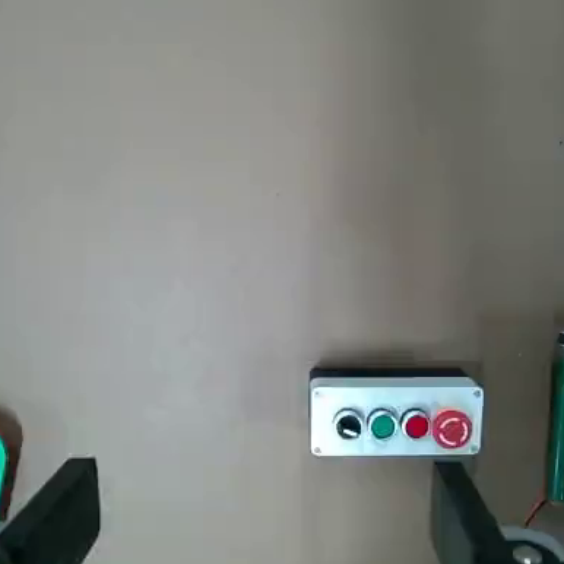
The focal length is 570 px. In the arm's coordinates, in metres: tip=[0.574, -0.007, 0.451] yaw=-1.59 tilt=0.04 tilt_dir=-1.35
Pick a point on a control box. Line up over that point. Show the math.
Control box: pixel (395, 423)
Where the gripper would land: (283, 283)
Gap right in the image ≈ 0.108 m
Gap up in the image ≈ -0.130 m
Image right, in the arm's axes = (cos(yaw), sin(yaw)) = (cos(-1.59), sin(-1.59)) = (-0.019, -1.000)
Image up, in the arm's axes = (-sin(yaw), cos(yaw)) = (1.000, -0.019)
Move = gap right × image right + gap up × image up = 0.108 × (-0.019, -1.000) + (-0.130) × (1.000, -0.019) = (-0.132, -0.106) m
Target = tip + move = (0.574, -0.007) + (-0.132, -0.106) = (0.442, -0.113) m
Distance to move = √((-0.132)² + (-0.106)²) = 0.169 m
Lined up already (within 0.02 m)? 0.169 ≥ 0.02, so no
